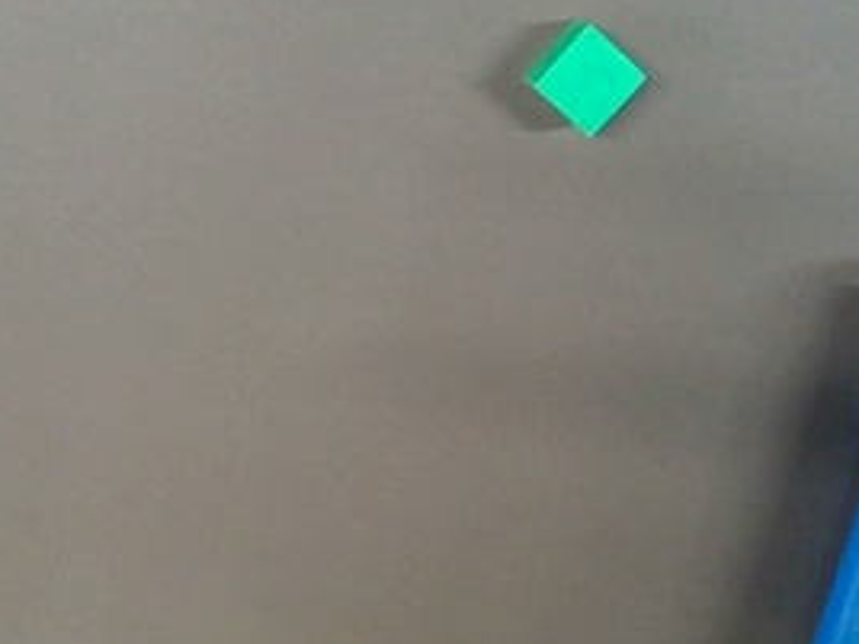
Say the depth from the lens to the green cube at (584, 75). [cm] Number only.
52.9
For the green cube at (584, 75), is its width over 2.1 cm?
Yep
